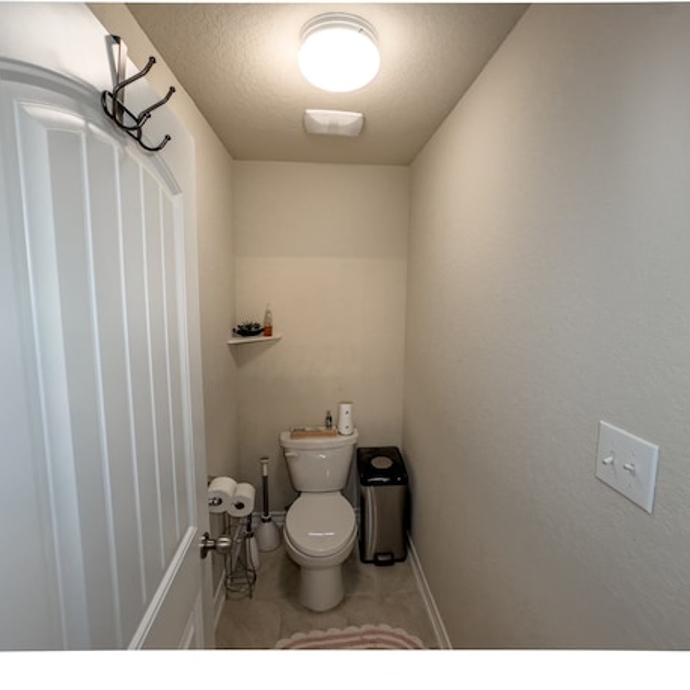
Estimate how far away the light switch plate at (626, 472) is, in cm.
66.2
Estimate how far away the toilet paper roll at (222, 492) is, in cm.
143.6
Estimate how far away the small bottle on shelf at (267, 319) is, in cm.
217.4
